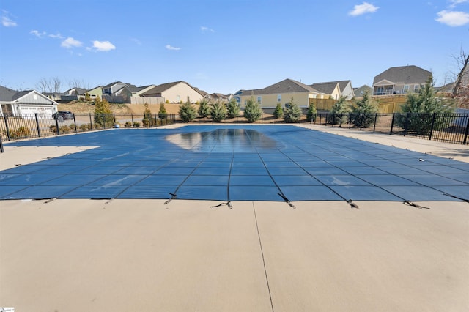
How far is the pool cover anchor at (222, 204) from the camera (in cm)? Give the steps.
Edge pixels: (210, 206), (232, 207)
True span ≈ 37.7 cm
Apparent span = √((232 − 210)² + (207 − 206)²) = 22 px
Focal length ≈ 210 px
Distance = focal length × true span / apparent span = 210 × 37.7 / 22 = 359.9 cm
